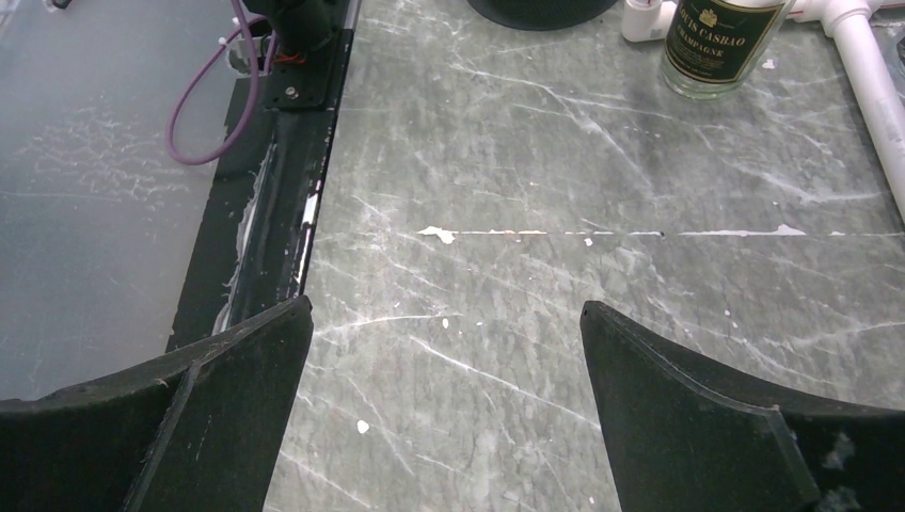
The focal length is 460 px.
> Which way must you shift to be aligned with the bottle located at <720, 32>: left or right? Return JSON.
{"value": "right"}
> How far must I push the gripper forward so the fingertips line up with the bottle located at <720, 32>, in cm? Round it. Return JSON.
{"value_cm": 29}
